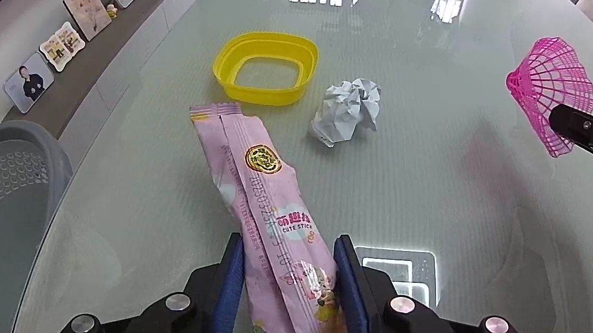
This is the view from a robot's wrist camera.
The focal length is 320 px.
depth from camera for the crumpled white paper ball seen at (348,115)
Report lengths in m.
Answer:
0.185 metres.
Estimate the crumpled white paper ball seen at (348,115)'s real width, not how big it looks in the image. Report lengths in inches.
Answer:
1.9 inches.
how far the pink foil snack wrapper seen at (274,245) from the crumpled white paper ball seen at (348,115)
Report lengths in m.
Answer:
0.104 metres.
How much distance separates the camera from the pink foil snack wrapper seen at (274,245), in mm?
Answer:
106 millimetres.
